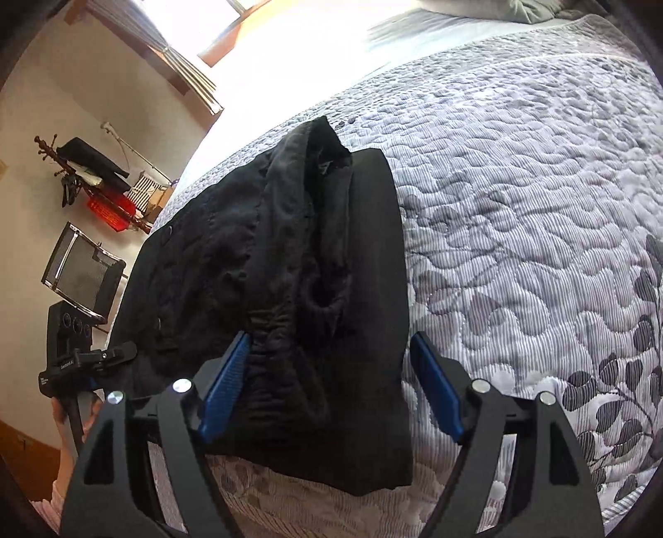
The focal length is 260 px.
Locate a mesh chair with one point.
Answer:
(81, 269)

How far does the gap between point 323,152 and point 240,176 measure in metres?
0.062

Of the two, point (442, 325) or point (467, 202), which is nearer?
point (442, 325)

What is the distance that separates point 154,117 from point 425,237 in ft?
8.392

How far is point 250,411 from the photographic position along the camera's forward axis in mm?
88

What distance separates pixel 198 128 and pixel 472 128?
93.83 inches

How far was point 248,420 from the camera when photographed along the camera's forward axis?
8.7 cm

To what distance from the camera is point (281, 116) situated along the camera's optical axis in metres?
0.530

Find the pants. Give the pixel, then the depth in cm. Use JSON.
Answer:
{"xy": [290, 265], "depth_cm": 9.4}

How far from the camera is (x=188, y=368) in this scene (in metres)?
0.130

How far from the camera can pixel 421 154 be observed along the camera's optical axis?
201 mm

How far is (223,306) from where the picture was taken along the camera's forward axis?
117 mm

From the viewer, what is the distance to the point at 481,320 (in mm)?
117

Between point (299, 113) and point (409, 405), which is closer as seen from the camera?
point (409, 405)

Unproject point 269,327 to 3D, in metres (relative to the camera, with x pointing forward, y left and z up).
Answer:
(0.094, 0.025, -0.022)

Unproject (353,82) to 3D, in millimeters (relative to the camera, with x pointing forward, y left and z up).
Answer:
(419, -42, 392)

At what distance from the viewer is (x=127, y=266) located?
173.6 centimetres

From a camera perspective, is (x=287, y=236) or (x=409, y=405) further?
(x=409, y=405)

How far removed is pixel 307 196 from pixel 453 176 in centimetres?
12.8
